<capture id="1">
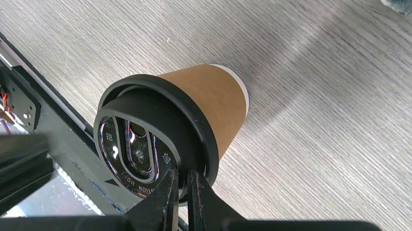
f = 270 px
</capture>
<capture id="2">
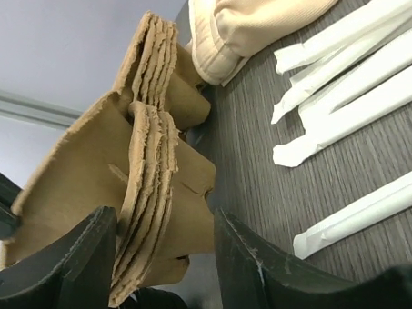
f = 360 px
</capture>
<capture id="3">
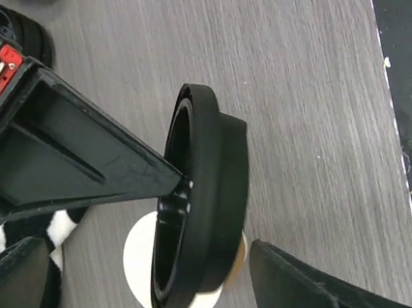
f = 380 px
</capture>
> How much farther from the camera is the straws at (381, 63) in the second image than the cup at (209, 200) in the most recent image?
3.2 cm.
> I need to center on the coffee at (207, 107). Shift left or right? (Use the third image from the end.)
Right.
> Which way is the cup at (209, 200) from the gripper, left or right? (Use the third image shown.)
Right.
